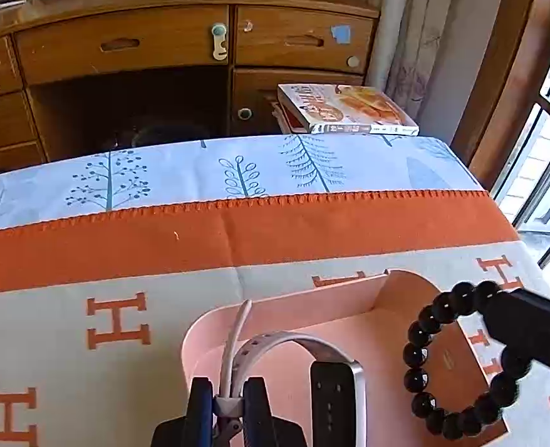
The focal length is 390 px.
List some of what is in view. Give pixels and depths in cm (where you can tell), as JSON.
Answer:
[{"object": "book", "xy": [347, 110], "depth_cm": 72.6}, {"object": "H-patterned blanket", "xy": [22, 370], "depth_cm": 21.2}, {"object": "wooden desk", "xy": [129, 51], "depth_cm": 77.6}, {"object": "bracelet", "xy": [416, 364]}, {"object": "smartwatch", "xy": [337, 411], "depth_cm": 15.8}, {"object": "pink tray", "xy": [384, 332], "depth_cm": 27.1}]

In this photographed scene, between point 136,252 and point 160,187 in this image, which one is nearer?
point 136,252

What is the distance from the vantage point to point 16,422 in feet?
0.608

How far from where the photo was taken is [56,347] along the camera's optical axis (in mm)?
230

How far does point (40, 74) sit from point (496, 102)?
101.5cm

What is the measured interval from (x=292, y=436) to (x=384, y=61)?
0.975m

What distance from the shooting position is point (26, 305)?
24.9 centimetres

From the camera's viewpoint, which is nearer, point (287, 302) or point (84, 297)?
point (287, 302)

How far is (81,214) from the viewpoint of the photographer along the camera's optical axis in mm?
325

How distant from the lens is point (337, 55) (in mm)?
882

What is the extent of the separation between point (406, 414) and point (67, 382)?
0.231 metres

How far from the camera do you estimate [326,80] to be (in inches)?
36.57

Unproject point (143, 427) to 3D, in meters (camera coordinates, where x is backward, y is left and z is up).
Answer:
(-0.202, 0.079, -0.124)

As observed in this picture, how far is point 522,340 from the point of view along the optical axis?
11.8 cm

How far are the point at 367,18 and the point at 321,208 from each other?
69.2 centimetres

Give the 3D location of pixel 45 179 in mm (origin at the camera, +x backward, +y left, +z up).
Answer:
(-358, 240, 56)

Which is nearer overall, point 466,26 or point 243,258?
point 243,258

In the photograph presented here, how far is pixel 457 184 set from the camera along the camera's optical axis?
16.88 inches
